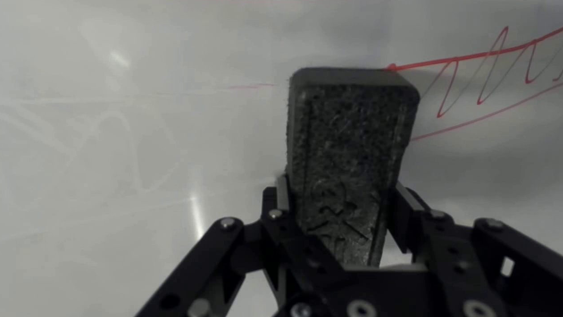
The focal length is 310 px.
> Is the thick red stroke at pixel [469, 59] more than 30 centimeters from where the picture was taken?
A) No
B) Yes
A
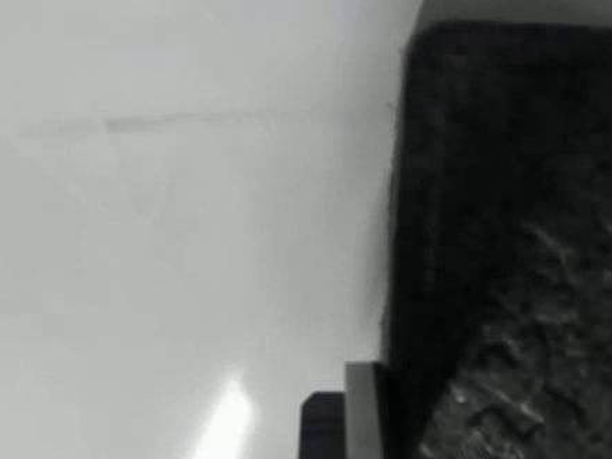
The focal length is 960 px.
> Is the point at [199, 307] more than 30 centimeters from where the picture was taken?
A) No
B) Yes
A
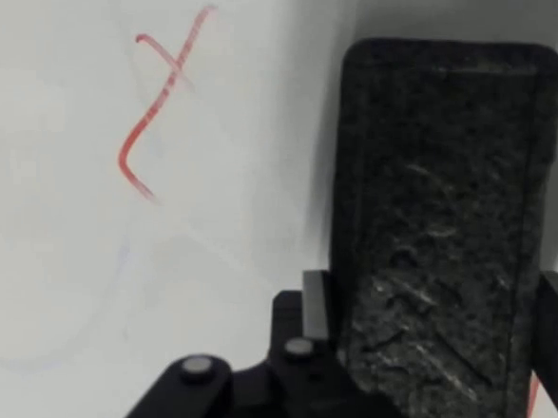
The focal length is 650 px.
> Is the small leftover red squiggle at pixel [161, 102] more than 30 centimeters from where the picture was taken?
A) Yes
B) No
B
